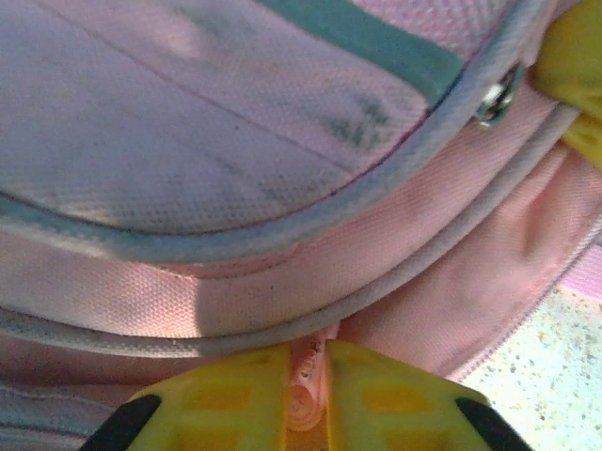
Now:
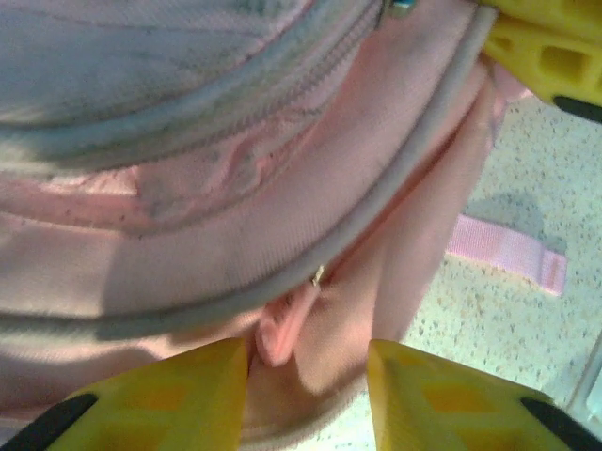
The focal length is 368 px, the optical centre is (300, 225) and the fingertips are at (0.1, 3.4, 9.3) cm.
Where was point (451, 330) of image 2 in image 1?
[549, 372]
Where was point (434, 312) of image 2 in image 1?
[532, 348]
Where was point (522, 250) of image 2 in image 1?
out of view
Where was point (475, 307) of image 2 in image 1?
[583, 350]
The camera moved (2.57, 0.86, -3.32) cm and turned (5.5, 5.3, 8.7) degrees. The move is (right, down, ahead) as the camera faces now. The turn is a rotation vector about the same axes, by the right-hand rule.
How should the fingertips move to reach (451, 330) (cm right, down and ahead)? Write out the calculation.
In image 1: (549, 372)
Lens distortion: small
Without the rotation = (549, 372) rotated by (-5.5, -5.3, -8.7) degrees = (531, 368)
Parallax in x = 531 - 451 = 80 px
Pixels from centre = 531 - 300 = 231 px
Depth = (focal length · move right - pixels from centre · move ahead) / parallax = (368 · 2.57 - 231 · (-3.32)) / 80 = (945.76 - (-766.92)) / 80 = 1712.68 / 80 = 21.4 cm
Right of the camera = (x - centre x) · depth / focal length = (451 - 300) · 21.4 / 368 = 8.8 cm
Down from the camera = (y - centre y) · depth / focal length = (330 - 225) · 21.4 / 368 = 6.1 cm
From the fingertips = (right, down, depth) - fingertips = (8.8, 6.1, 21.4) - (0.1, 3.4, 9.3) = (8.7, 2.7, 12.1) cm
Between the fingers? no
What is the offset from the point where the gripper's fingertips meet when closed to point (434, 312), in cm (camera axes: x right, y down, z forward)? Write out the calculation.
In image 1: (532, 348)
Lens distortion: small
Without the rotation = (532, 348) rotated by (-5.5, -5.3, -8.7) degrees = (511, 347)
Parallax in x = 511 - 434 = 77 px
Pixels from centre = 511 - 300 = 211 px
Depth = (focal length · move right - pixels from centre · move ahead) / parallax = (368 · 2.57 - 211 · (-3.32)) / 77 = (945.76 - (-700.52)) / 77 = 1646.28 / 77 = 21.4 cm
Right of the camera = (x - centre x) · depth / focal length = (434 - 300) · 21.4 / 368 = 7.8 cm
Down from the camera = (y - centre y) · depth / focal length = (312 - 225) · 21.4 / 368 = 5.1 cm
From the fingertips = (right, down, depth) - fingertips = (7.8, 5.1, 21.4) - (0.1, 3.4, 9.3) = (7.7, 1.7, 12.1) cm
Between the fingers? no
